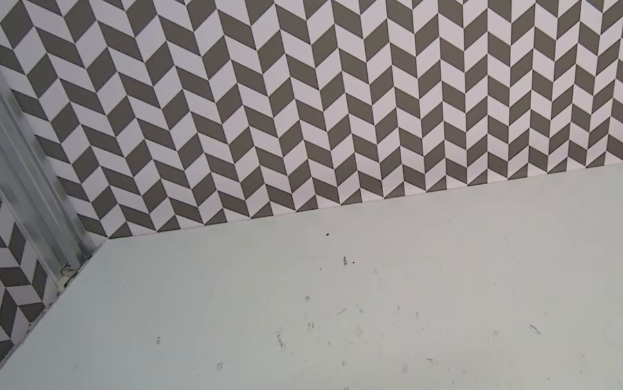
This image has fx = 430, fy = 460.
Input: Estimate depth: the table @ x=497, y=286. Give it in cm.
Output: 31.5 cm
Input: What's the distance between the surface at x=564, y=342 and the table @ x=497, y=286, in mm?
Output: 70 mm
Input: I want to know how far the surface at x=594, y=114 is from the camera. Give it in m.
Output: 0.444 m
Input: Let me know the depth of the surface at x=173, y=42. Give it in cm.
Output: 46.9 cm
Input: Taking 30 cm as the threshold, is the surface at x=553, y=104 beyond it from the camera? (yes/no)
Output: yes
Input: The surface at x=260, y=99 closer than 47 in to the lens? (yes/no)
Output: yes
